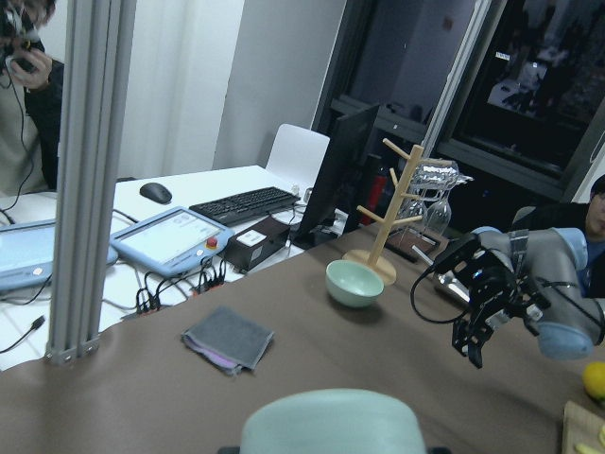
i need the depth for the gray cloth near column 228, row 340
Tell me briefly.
I'd estimate 76.3cm.
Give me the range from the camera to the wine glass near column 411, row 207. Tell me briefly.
I'd say 128.7cm.
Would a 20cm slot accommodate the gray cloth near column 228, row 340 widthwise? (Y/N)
Y
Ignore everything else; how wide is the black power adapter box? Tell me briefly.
Something like 9.9cm.
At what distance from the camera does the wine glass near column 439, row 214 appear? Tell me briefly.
Roughly 134.4cm.
